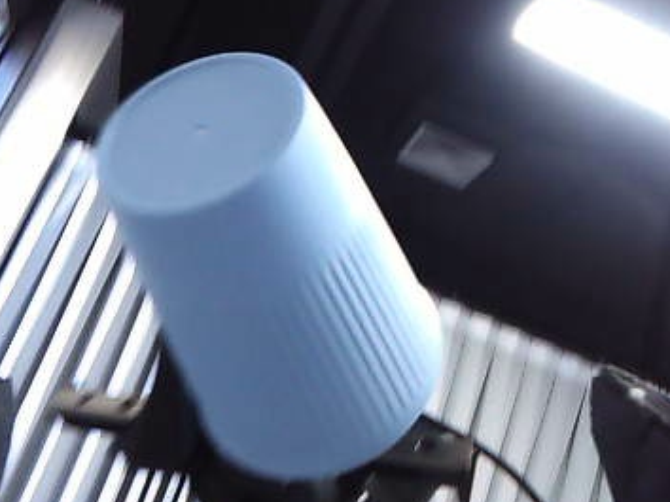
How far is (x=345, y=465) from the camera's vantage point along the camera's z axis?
25.4cm

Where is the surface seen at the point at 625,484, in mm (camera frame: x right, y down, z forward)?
(41, 33, 124)

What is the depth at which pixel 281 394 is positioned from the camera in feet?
0.80

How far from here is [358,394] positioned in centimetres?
24.5

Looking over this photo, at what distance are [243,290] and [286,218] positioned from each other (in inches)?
0.91

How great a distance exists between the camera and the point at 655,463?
11.5cm

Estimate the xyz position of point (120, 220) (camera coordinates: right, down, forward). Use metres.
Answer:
(-0.059, -0.008, 0.232)

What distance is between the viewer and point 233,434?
0.26m

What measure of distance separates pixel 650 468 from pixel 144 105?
0.18 metres

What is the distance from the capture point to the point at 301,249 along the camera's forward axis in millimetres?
228

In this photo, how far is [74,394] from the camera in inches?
15.19

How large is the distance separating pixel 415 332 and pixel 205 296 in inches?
2.56

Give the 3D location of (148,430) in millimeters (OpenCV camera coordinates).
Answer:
(-76, 74, 352)

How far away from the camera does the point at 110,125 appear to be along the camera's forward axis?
251 millimetres

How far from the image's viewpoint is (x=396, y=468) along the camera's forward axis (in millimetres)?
391
